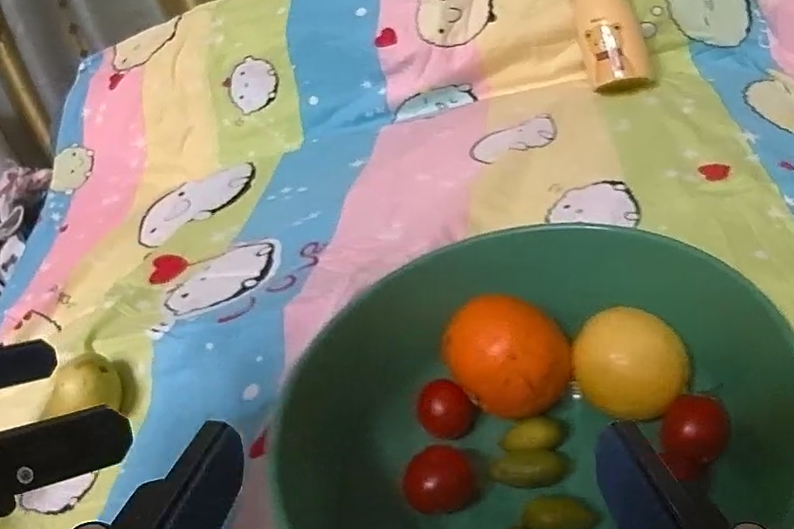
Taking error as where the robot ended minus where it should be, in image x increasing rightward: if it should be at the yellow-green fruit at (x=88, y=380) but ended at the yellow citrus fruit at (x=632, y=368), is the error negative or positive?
positive
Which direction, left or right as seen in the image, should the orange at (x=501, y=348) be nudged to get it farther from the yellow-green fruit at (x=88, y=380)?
right
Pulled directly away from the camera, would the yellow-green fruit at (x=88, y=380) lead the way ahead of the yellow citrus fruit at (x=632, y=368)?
yes
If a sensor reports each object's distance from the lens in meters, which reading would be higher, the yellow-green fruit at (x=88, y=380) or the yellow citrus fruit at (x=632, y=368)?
the yellow-green fruit
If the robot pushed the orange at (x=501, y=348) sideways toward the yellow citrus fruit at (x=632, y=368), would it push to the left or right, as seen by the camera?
right
